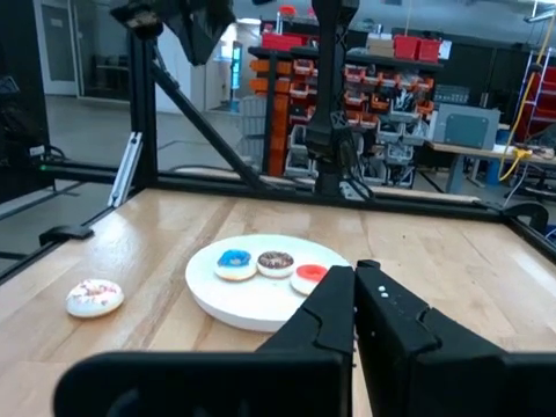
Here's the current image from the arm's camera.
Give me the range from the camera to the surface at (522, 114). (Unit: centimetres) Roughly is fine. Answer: 329
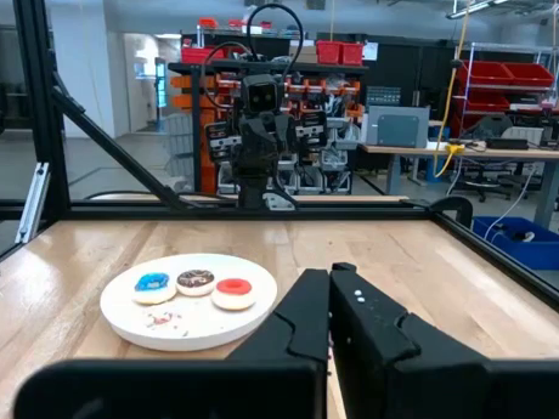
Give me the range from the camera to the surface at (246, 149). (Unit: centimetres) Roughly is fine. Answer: 58
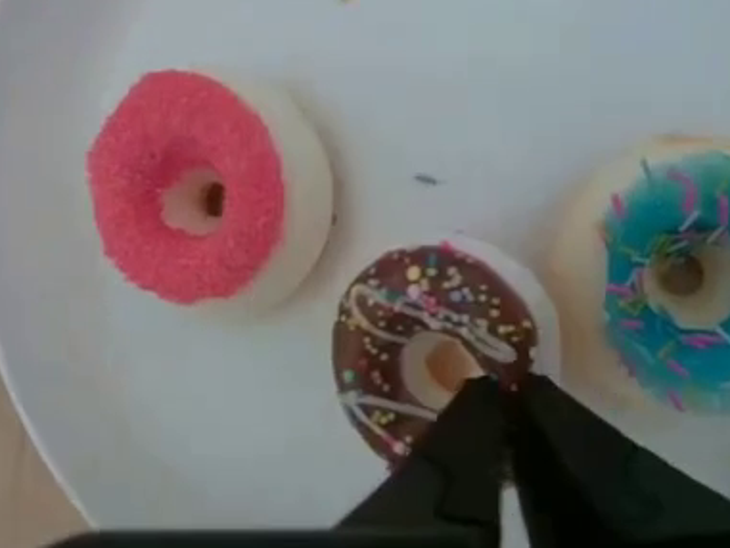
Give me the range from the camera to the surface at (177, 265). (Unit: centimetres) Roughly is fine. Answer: 13
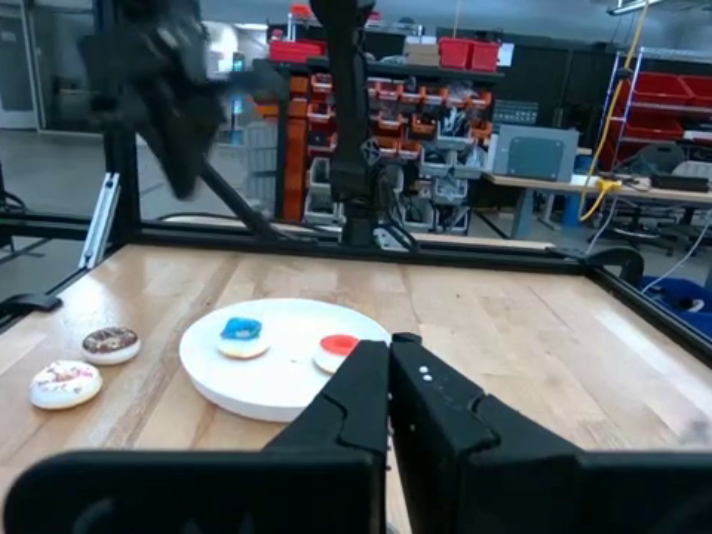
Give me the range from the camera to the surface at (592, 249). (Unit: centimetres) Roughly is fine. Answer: 79
